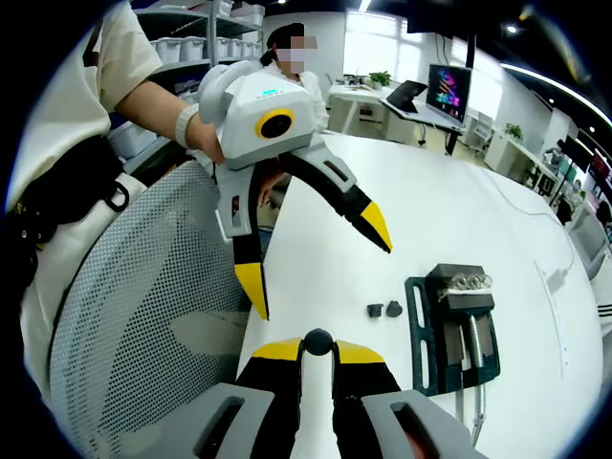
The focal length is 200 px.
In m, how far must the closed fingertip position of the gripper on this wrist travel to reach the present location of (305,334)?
0.08

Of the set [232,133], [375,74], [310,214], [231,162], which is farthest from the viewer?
[375,74]

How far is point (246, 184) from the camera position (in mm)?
154

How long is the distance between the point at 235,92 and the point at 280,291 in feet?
0.67

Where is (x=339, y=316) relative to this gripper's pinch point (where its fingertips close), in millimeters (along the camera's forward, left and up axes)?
(86, -23, -21)

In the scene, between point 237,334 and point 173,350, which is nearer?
point 173,350

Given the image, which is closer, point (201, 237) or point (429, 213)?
point (201, 237)

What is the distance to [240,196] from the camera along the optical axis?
0.15 m

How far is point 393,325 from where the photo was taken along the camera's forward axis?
0.20 meters

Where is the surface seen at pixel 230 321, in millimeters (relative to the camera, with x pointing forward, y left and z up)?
(225, 106, -100)

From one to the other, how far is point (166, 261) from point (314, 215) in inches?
8.74

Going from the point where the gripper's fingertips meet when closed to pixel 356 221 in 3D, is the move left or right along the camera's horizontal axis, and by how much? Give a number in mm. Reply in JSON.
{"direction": "right", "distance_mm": 32}

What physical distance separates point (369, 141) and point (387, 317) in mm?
535

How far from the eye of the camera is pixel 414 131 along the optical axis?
97.78 inches

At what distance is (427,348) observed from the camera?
18.0 centimetres

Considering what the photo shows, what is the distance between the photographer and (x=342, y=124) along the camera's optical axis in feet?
8.50

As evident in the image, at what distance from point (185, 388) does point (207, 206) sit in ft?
0.68

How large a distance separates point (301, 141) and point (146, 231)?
169 millimetres

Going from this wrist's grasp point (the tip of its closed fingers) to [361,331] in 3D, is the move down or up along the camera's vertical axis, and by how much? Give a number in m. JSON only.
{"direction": "down", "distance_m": 0.035}

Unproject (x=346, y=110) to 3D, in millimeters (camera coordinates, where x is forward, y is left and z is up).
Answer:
(2377, -435, 1833)

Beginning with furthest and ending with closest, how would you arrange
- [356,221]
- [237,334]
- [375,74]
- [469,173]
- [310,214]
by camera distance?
[375,74] → [469,173] → [310,214] → [237,334] → [356,221]

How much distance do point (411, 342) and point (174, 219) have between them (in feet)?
0.94

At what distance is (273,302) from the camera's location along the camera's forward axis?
0.728 feet

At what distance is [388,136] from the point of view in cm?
264.0

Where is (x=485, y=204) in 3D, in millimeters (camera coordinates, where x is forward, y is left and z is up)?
(378, -434, 97)

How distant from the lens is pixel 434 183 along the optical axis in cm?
41.2

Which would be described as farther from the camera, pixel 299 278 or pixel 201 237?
pixel 299 278
